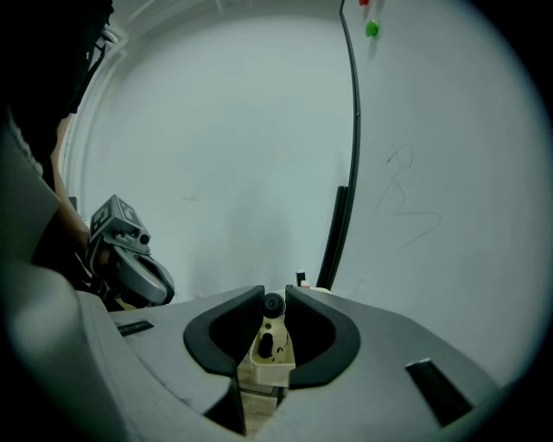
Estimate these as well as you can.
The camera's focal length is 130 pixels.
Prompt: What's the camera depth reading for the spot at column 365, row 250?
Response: 11.8 cm

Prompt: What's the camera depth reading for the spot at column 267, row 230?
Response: 63.5 cm

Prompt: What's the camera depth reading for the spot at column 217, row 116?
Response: 55.9 cm

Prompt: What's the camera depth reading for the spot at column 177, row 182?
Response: 63.7 cm

